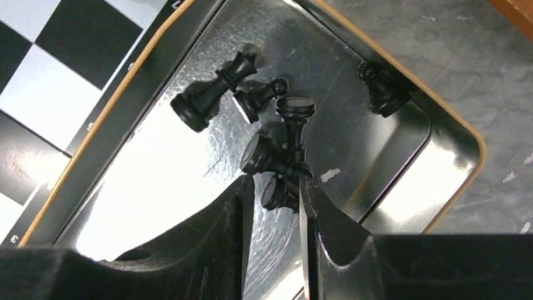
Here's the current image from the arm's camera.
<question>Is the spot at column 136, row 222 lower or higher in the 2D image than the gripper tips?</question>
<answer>lower</answer>
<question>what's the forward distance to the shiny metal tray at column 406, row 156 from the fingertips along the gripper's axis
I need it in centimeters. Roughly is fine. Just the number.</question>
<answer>3</answer>
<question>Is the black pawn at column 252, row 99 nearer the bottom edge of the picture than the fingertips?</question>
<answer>no</answer>
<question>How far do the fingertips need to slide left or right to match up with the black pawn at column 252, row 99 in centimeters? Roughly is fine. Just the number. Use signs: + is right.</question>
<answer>-1</answer>
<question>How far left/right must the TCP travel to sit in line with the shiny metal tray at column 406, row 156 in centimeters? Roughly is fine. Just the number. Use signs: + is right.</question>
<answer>6</answer>
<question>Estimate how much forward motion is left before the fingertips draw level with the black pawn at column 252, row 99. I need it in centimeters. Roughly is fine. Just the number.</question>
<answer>4</answer>
